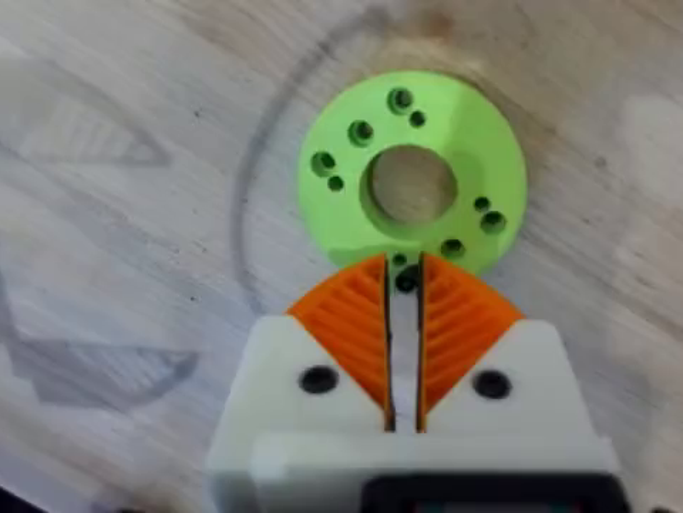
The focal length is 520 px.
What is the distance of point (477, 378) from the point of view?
0.14 metres

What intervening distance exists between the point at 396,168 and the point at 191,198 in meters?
0.10

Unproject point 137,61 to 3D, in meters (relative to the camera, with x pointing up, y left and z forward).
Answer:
(0.081, 0.084, 0.224)

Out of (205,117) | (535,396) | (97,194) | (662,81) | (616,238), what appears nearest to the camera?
(535,396)

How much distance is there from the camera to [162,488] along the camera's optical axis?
1.044 ft

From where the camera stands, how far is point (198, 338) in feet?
0.89

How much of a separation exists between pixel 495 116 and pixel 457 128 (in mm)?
14

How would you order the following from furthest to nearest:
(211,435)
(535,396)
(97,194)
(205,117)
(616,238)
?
(211,435)
(97,194)
(205,117)
(616,238)
(535,396)

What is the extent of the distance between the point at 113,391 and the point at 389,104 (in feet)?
0.72

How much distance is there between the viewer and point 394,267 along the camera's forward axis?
0.21 metres

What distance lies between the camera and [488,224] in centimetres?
20.0

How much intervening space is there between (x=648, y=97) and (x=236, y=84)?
0.529 ft

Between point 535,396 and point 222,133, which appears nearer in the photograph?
point 535,396

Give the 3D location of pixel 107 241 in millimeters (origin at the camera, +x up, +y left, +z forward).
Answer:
(7, 111, 261)

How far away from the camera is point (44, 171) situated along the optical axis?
0.25 metres

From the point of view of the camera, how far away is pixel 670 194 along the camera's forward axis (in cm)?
19.5

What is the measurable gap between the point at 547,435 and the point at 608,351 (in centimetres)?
12.9

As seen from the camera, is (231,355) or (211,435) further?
(211,435)

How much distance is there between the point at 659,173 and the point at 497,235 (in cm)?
6.9

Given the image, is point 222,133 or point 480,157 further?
point 222,133

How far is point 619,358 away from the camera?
0.23 metres

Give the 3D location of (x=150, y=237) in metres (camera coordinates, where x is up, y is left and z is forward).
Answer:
(0.009, 0.089, 0.255)

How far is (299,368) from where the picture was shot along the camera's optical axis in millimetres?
148
